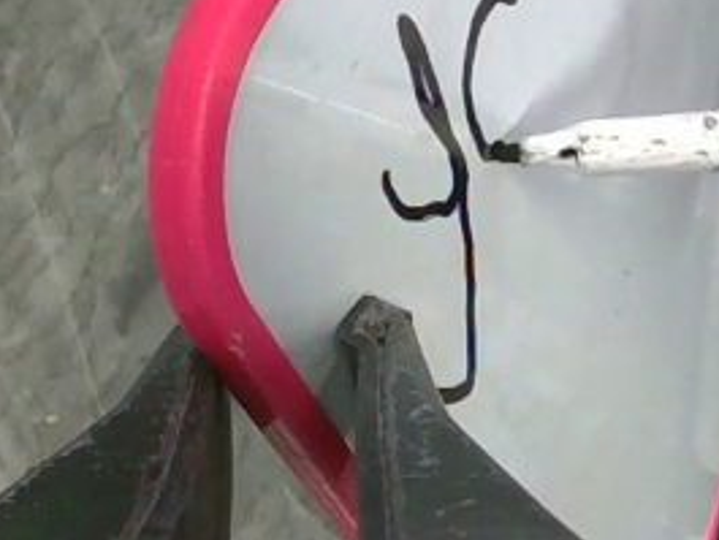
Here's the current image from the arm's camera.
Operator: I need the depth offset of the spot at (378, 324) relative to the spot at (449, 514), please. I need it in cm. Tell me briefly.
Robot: Looks like 5.1 centimeters.
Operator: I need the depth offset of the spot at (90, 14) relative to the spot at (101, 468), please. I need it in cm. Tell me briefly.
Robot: Looks like 23.6 centimeters.
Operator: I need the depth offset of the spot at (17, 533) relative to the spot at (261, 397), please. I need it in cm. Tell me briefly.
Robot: Looks like -4.5 centimeters.
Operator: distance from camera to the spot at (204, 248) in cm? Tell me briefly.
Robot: Approximately 11.3 centimeters.
